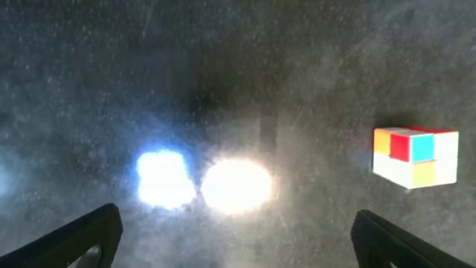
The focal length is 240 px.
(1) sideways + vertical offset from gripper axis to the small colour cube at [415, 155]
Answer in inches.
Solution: 6 right, then 2 down
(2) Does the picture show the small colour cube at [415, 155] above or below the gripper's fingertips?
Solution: above
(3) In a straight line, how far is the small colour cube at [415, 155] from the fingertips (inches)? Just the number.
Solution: 8
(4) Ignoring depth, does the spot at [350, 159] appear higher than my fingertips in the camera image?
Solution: yes
